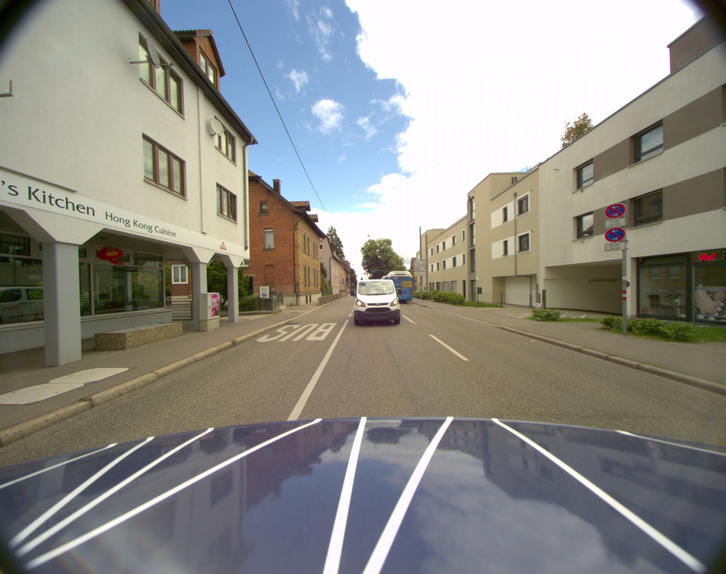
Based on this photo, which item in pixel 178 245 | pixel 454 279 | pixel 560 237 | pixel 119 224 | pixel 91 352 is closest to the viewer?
pixel 119 224

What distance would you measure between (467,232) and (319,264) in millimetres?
18601

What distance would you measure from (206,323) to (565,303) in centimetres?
2060

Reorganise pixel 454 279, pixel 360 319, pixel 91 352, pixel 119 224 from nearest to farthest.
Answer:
1. pixel 119 224
2. pixel 91 352
3. pixel 360 319
4. pixel 454 279

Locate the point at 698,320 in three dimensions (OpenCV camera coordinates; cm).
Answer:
(1230, 113, 940)

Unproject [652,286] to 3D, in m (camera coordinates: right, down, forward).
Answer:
(12.99, -0.15, 11.48)

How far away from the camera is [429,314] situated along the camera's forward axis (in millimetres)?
16360

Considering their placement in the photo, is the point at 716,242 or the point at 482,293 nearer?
the point at 716,242

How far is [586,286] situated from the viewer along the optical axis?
16.8m

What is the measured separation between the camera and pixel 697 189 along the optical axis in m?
9.13

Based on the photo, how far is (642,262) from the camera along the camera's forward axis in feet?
37.6

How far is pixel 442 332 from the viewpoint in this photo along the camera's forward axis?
9654 millimetres

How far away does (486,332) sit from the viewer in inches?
383

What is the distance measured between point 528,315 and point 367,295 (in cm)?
900

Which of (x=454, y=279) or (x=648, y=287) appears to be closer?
(x=648, y=287)

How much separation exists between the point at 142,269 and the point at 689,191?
21.0m

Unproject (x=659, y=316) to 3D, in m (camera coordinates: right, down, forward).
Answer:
(13.27, 1.17, 11.46)

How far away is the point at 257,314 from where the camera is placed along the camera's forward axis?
16.4m

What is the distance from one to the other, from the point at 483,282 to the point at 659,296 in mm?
14554

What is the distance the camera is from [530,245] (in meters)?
18.5

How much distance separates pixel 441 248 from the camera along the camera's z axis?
3982 cm

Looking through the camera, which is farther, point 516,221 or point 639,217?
point 516,221

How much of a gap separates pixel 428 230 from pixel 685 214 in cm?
3970
